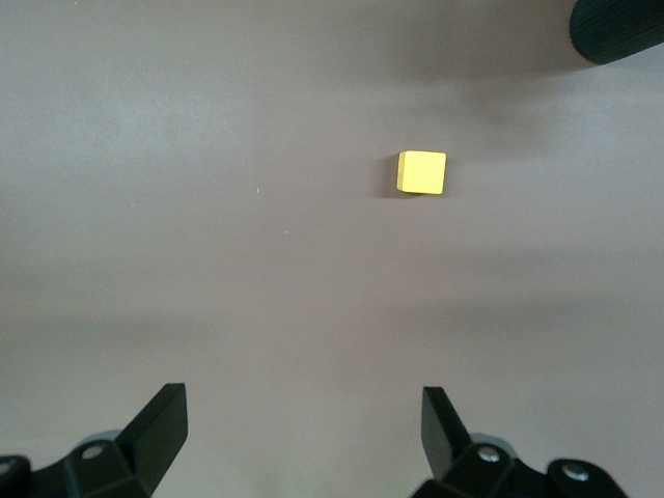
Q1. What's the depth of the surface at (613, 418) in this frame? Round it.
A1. Roughly 61 cm

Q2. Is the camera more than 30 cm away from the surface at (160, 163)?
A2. Yes

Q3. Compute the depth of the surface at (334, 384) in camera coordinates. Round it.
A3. Roughly 60 cm

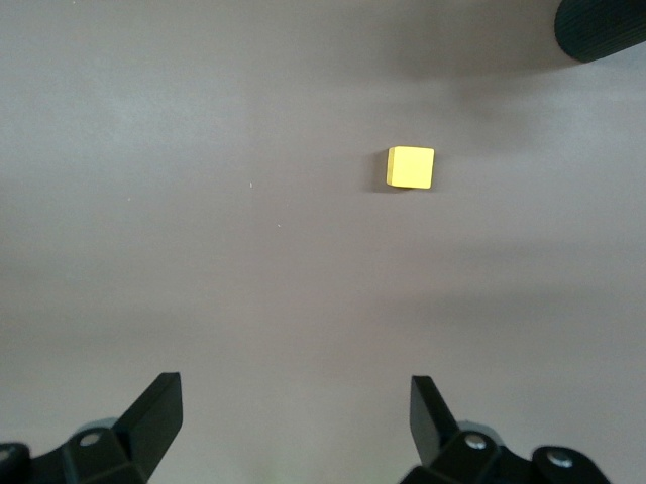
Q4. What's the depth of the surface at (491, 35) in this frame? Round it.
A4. Roughly 50 cm

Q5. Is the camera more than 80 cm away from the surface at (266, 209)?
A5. No

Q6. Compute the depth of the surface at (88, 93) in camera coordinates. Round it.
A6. Roughly 52 cm

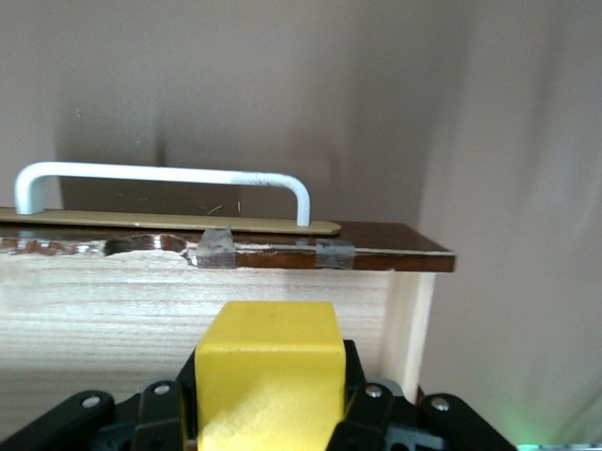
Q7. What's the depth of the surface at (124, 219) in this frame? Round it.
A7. Roughly 21 cm

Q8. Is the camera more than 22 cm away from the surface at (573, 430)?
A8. Yes

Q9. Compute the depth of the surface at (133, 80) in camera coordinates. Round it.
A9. Roughly 33 cm

